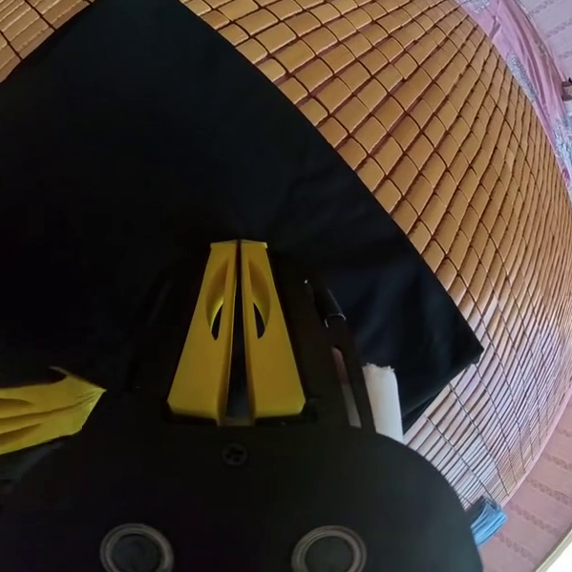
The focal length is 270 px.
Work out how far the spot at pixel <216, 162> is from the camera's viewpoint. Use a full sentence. In this image, the depth of the spot at pixel <216, 162> is roughly 142 mm.
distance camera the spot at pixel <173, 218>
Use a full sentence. The depth of the spot at pixel <173, 218> is 137 mm.
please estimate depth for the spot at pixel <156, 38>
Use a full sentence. The photo places the spot at pixel <156, 38> at a depth of 116 mm.
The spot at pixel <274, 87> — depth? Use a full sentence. Measured from the camera, the spot at pixel <274, 87> is 151 mm away.
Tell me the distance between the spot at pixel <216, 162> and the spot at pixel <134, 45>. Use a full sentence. The distance from the spot at pixel <216, 162> to the spot at pixel <134, 45> is 109 mm.
